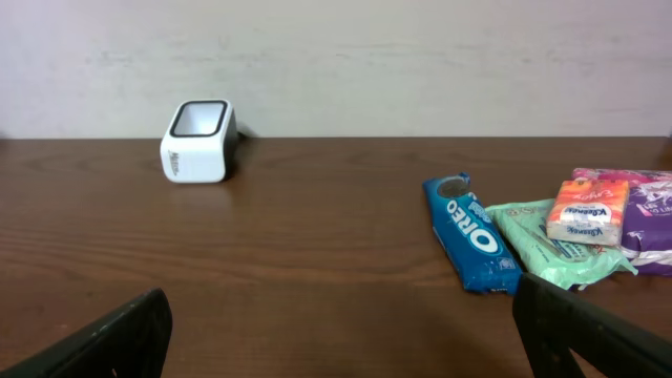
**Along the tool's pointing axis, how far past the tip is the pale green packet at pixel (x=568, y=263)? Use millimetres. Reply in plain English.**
Approx. 169 mm.

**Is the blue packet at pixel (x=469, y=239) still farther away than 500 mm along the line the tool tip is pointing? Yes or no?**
no

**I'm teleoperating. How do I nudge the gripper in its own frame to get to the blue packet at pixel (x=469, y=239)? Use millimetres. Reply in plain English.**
In the end effector's own frame, reaching the blue packet at pixel (x=469, y=239) takes a move of 130 mm right, 110 mm down and 205 mm forward.

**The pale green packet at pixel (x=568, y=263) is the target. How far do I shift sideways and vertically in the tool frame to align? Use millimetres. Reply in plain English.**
The in-plane displacement from the gripper axis to the pale green packet at pixel (x=568, y=263) amounts to 203 mm right and 110 mm down.

